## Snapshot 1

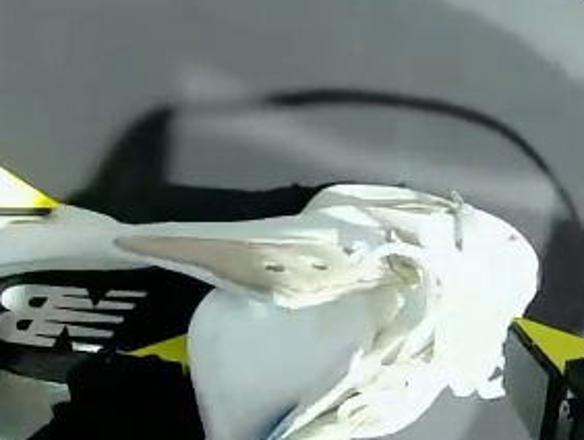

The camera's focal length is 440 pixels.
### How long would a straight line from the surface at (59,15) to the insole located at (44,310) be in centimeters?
roughly 12.9 cm

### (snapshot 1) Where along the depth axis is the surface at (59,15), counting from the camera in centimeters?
It's roughly 16.9 cm from the lens.

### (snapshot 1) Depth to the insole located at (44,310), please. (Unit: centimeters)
The depth is 13.8 cm.

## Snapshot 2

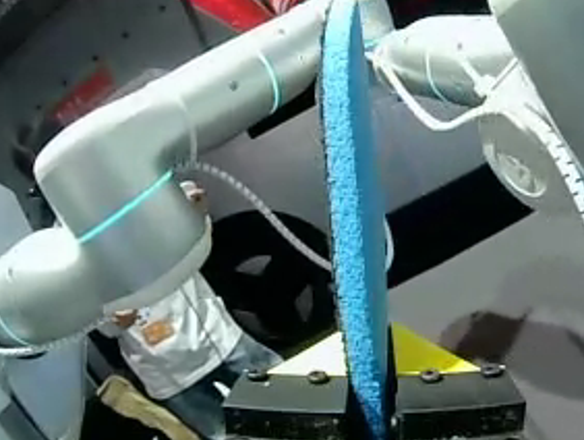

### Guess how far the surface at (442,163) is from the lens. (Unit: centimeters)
Close to 258.8 cm.

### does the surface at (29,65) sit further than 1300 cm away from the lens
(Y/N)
N

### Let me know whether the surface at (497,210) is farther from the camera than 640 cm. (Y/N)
N

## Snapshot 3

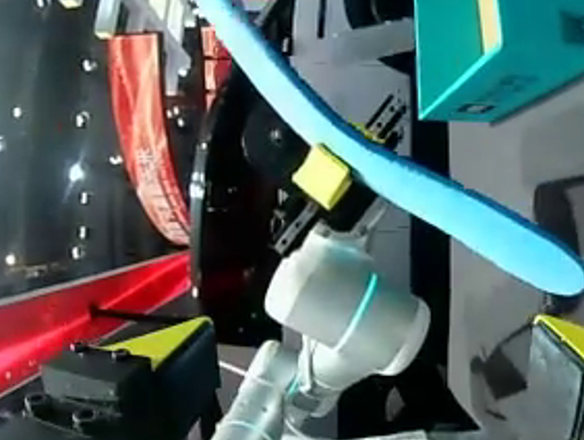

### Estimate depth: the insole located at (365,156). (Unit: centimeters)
Roughly 18.5 cm.

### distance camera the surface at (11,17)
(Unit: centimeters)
444.6 cm.

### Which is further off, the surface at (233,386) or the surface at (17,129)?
My answer is the surface at (17,129).

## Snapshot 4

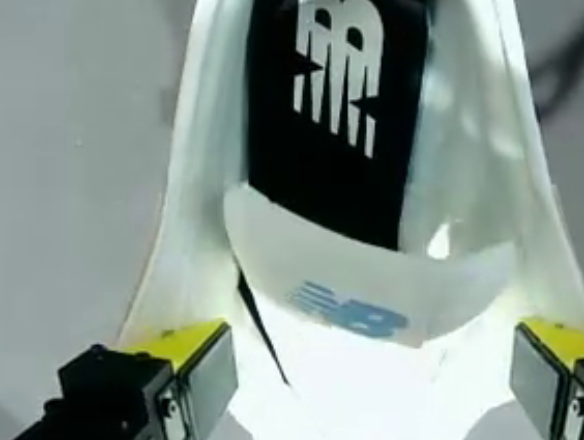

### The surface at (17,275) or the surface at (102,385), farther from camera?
I'd go with the surface at (17,275).

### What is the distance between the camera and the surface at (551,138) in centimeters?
Roughly 17.5 cm.

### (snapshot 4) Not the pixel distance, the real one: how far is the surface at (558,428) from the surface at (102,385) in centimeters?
Roughly 8.9 cm.

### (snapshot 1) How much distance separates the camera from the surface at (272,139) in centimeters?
Close to 21.0 cm.

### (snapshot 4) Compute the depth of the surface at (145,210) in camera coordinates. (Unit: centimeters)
Looks like 20.9 cm.

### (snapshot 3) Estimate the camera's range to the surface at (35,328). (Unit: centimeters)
Estimated at 511.0 cm.

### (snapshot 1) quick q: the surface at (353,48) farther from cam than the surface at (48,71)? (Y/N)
Y

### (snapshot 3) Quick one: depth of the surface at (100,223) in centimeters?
650.7 cm, roughly.

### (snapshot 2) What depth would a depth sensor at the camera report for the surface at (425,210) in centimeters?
268.2 cm, roughly.

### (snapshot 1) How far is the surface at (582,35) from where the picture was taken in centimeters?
Around 30.5 cm.

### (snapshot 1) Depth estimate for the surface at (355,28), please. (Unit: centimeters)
Its depth is about 22.4 cm.

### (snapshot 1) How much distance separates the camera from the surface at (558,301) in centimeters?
29.2 cm, roughly.

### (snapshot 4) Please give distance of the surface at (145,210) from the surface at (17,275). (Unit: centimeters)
My estimate is 11.3 cm.

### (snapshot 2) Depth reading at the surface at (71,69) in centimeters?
It's roughly 589.6 cm from the lens.

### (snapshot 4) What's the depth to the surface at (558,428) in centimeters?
7.1 cm.

